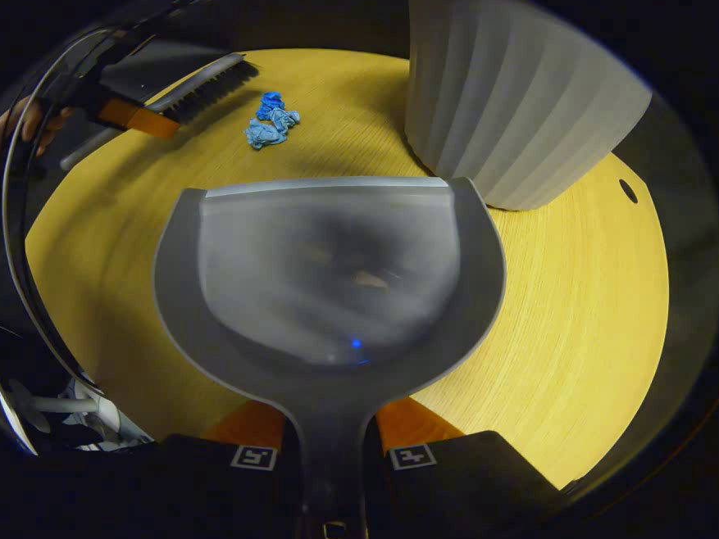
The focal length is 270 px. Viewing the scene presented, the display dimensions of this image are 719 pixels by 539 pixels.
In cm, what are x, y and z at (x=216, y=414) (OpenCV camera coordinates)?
(-10.6, 12.9, 15.1)

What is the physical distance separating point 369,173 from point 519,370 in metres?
0.232

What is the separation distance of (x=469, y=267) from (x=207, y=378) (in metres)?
0.208

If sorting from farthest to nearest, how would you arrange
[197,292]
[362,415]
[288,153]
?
[288,153] > [197,292] > [362,415]

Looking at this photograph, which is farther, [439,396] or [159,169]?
[159,169]

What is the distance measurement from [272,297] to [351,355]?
64 mm

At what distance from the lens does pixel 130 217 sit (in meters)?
0.210

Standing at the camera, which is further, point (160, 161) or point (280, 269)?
point (160, 161)

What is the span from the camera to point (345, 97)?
0.269m

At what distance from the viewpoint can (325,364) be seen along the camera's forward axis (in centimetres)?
14.4

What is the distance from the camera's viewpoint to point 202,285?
154 millimetres

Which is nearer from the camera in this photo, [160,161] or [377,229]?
[377,229]

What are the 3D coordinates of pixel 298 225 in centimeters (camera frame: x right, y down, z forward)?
(-4.0, -3.3, 17.0)

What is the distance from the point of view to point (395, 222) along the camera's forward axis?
172mm

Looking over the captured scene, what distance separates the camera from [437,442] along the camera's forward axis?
70 millimetres

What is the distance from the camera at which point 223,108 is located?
0.269 metres

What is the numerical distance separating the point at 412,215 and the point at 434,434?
147 millimetres

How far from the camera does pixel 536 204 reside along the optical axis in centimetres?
18.8

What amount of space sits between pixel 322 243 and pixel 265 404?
114 millimetres

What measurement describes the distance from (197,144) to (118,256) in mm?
183

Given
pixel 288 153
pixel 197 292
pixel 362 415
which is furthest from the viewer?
pixel 288 153

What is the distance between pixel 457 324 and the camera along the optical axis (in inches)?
5.43

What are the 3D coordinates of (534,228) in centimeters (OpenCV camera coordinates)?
(17.0, -4.4, 20.8)
